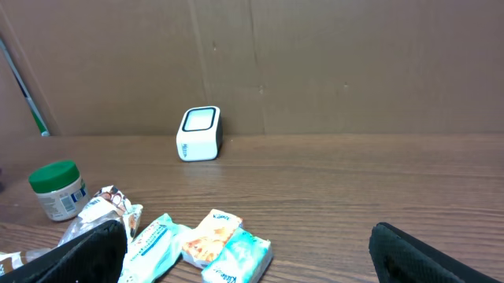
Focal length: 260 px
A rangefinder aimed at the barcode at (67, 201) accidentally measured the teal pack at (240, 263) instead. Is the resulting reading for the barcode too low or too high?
Too low
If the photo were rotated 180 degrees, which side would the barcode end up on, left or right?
Right
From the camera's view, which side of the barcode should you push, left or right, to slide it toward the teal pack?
Left
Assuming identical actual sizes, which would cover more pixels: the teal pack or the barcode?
The teal pack
